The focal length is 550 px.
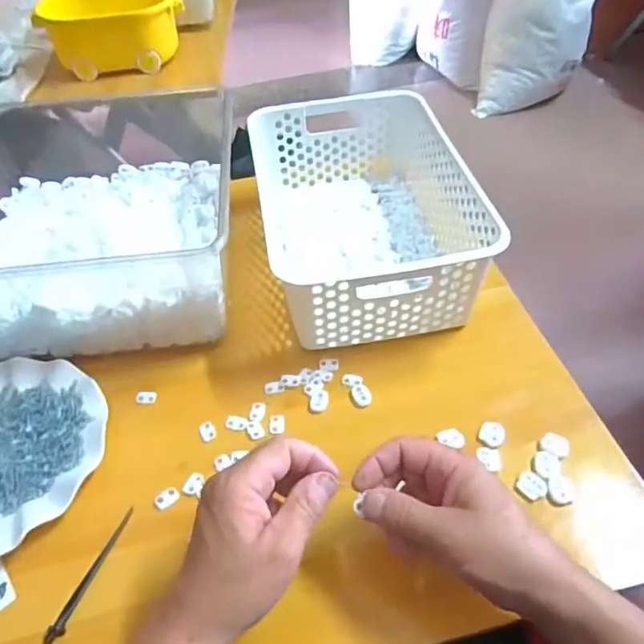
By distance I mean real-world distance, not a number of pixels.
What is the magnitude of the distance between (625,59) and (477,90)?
1.804 feet

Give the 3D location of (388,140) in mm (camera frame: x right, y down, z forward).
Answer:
(83, -227, 691)

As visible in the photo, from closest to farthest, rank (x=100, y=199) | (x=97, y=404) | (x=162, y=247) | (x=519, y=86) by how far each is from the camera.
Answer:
1. (x=97, y=404)
2. (x=162, y=247)
3. (x=100, y=199)
4. (x=519, y=86)

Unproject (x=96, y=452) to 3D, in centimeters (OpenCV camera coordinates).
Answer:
(-18.8, 10.8, 46.0)

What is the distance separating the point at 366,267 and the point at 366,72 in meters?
1.80

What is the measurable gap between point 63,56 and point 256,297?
0.69 meters

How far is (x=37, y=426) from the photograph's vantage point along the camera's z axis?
483 mm

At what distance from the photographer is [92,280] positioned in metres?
0.53

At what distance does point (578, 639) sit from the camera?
308mm

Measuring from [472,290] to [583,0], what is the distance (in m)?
1.52

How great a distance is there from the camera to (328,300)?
1.573 ft

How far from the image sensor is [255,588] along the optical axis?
30.7 centimetres

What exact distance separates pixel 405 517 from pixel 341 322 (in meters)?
0.20

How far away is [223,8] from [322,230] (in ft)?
2.92

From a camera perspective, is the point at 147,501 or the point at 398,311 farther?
the point at 398,311

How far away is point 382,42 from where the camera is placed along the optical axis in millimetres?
2107

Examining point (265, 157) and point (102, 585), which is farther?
point (265, 157)

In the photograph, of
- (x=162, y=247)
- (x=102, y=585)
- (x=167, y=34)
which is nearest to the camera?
(x=102, y=585)

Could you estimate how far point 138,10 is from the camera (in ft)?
3.13

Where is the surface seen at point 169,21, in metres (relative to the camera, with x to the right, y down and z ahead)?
(-0.270, -0.532, 0.977)

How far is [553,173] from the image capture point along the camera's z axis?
1.76 metres

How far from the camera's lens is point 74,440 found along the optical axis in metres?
0.47

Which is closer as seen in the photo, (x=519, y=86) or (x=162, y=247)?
(x=162, y=247)
